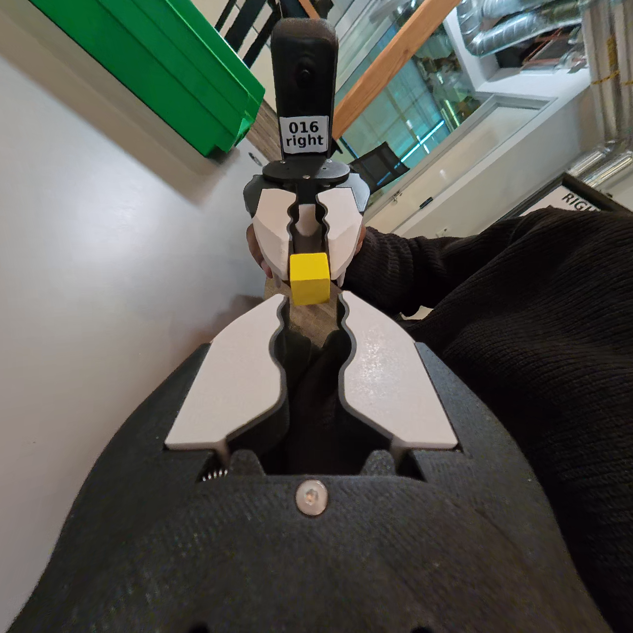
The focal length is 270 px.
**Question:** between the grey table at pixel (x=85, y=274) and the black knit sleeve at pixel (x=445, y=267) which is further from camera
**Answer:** black knit sleeve

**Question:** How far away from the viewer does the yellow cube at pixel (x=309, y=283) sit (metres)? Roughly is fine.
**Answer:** 0.14

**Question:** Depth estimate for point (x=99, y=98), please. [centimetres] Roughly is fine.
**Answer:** 27

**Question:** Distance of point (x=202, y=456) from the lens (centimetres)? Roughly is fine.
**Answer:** 6

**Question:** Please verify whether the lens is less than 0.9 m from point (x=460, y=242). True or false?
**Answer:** true

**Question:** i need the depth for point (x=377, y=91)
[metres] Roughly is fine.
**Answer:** 2.29

